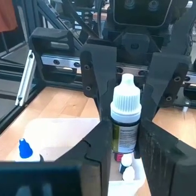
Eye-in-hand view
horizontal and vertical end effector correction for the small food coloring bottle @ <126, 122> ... left: 1 millimetre; up: 9 millimetres
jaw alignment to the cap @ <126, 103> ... left: 2 millimetres; up: 20 millimetres
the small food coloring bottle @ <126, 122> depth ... 97 millimetres
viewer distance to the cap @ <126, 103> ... 93 millimetres
